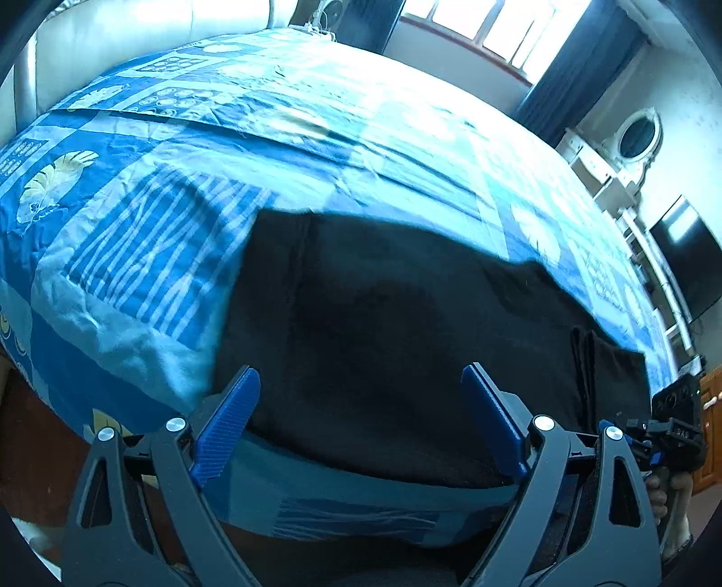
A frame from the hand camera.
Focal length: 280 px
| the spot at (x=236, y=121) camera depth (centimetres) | 29.8 |
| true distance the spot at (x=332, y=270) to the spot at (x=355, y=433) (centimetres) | 10.0 |
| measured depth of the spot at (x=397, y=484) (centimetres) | 15.0 |
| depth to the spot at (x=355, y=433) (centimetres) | 13.8 |
